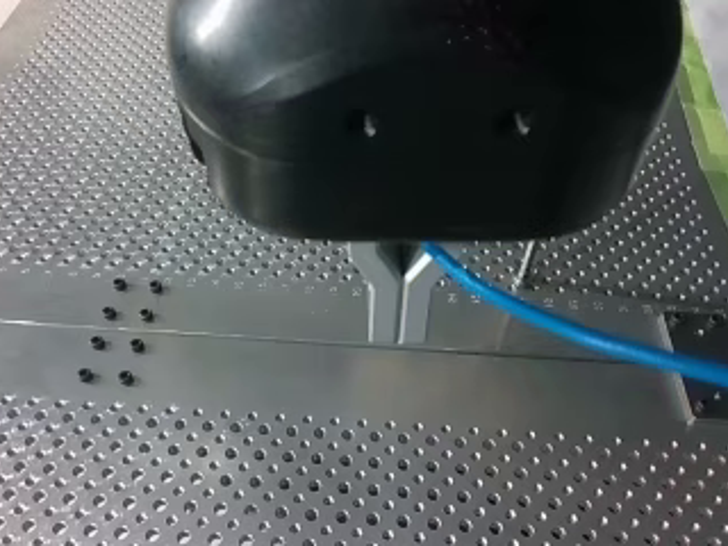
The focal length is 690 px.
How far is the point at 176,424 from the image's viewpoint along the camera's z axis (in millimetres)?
489

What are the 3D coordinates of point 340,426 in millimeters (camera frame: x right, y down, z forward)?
(-17, 110, 492)

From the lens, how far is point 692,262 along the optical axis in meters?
0.615

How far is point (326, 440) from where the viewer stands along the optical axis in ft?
1.588

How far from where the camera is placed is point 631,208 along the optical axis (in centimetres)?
66.1

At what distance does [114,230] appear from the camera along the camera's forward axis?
616mm

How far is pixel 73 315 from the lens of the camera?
0.550m

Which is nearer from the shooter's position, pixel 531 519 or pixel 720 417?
pixel 531 519

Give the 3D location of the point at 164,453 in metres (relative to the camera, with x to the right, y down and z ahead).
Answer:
(-0.138, 0.125, 0.472)

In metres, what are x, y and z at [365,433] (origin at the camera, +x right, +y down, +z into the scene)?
(0.001, 0.114, 0.489)

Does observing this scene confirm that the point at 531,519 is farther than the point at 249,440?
No

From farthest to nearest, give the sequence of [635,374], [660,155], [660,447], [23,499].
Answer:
[660,155]
[635,374]
[660,447]
[23,499]

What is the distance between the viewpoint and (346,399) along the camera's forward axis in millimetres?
507

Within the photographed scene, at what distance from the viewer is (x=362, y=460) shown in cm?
47.5

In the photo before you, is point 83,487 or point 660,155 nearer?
point 83,487

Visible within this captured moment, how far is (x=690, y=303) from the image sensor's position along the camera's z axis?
1.911 feet

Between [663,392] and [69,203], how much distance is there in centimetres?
53.2

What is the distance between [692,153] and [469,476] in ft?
1.455

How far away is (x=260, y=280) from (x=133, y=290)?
105 millimetres

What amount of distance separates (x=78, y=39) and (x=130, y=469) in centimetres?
57.6

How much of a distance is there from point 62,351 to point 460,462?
31.1 cm

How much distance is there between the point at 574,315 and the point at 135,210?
399mm

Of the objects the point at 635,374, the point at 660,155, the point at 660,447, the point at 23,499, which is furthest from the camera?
the point at 660,155
